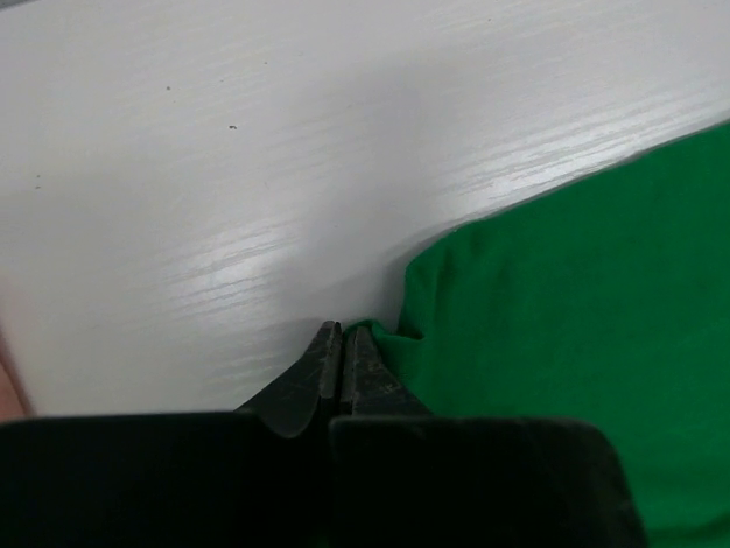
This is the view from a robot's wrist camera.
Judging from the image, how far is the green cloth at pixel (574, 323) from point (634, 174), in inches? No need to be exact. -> about 2 in
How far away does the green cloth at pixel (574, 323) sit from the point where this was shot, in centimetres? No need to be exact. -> about 15 cm
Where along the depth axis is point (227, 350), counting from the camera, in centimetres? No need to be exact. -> about 15 cm
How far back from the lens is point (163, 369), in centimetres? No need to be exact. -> about 15 cm
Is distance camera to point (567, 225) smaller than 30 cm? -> yep
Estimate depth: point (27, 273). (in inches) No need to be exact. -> about 6 in
